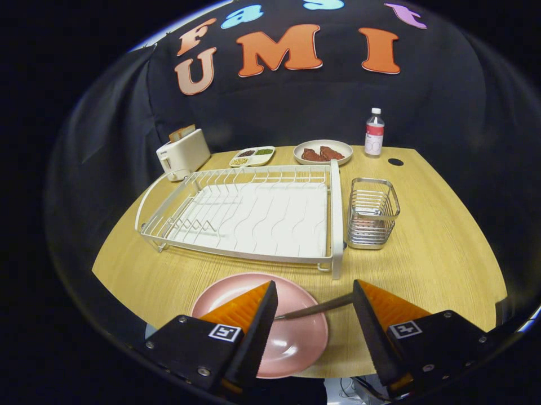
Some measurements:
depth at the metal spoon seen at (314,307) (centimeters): 19.4
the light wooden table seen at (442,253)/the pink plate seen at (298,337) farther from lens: light wooden table
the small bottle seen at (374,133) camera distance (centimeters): 45.8
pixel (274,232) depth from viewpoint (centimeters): 34.1
